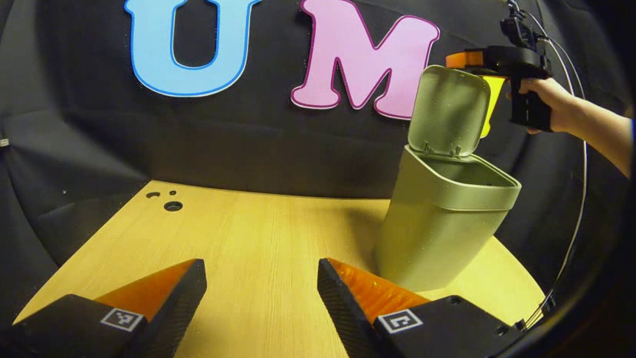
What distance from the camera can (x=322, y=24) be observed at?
43.9 cm

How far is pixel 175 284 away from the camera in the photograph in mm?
109

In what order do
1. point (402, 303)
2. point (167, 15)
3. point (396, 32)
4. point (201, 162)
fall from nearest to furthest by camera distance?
1. point (402, 303)
2. point (167, 15)
3. point (396, 32)
4. point (201, 162)

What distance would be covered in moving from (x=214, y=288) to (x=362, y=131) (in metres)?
0.525

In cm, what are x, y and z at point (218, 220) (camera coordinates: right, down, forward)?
(-24.6, 12.4, 57.4)

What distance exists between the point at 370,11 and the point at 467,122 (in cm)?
36.1

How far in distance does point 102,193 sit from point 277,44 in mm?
727

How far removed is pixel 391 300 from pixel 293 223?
53.1cm

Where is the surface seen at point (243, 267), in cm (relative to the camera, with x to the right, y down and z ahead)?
(-14.0, 20.6, 45.2)

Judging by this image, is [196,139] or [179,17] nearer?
[179,17]

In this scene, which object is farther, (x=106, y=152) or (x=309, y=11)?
(x=106, y=152)

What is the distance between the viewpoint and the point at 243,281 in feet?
1.366

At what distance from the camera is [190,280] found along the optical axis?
4.65 inches

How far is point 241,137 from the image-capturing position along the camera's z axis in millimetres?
571

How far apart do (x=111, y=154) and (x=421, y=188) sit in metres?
0.779

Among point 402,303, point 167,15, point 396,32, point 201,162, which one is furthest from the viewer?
point 201,162

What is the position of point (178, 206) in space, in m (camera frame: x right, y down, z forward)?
(-0.371, 0.094, 0.581)

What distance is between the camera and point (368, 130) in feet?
2.027

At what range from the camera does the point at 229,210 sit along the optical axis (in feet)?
2.043

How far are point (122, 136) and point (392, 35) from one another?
764 millimetres

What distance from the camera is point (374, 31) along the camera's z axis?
0.466m

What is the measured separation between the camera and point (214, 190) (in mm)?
692
